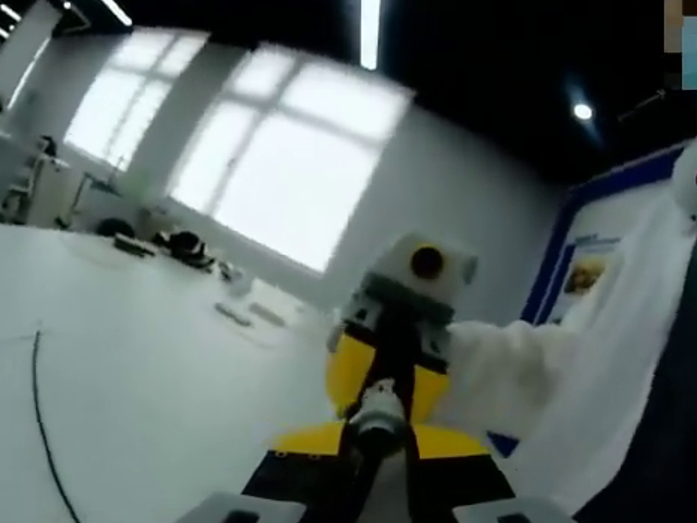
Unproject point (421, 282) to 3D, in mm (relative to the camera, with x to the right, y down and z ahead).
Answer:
(55, 16, 235)

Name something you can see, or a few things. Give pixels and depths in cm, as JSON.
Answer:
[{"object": "gland", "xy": [375, 415], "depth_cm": 10.4}]

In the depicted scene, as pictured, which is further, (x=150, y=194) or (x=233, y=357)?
(x=150, y=194)

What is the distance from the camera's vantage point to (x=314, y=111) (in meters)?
2.482

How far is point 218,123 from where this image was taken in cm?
251.4

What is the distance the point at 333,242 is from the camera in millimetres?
2461

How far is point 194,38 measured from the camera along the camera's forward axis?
8.296 feet

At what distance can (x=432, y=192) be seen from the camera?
2419 mm

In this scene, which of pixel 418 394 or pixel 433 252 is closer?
pixel 418 394

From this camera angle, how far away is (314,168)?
2479mm

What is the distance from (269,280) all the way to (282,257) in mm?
221

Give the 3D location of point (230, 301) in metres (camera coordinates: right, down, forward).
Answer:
(-0.487, 0.159, 1.233)

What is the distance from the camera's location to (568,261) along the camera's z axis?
187.3cm

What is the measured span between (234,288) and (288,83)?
2.003 meters

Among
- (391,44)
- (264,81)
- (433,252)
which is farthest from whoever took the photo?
(264,81)

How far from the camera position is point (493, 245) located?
2.378m

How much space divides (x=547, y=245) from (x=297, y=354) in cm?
226.7

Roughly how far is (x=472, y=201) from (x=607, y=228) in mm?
1113
